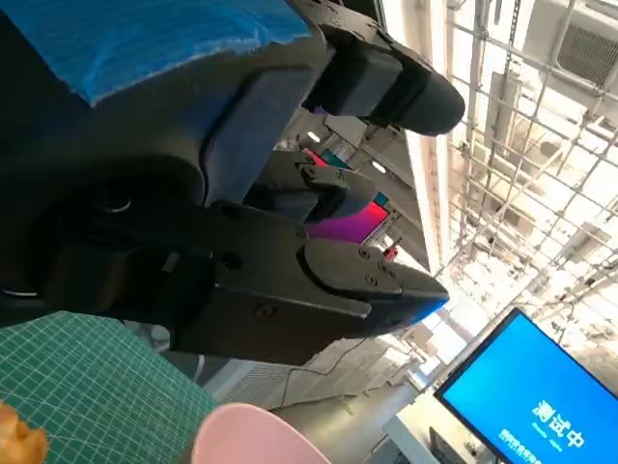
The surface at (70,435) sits 26 centimetres from the camera.
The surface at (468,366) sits 104 centimetres from the camera.
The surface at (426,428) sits 106 centimetres from the camera.
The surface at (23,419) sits 24 centimetres from the camera.
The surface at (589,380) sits 100 centimetres from the camera.
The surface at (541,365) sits 102 centimetres from the camera.
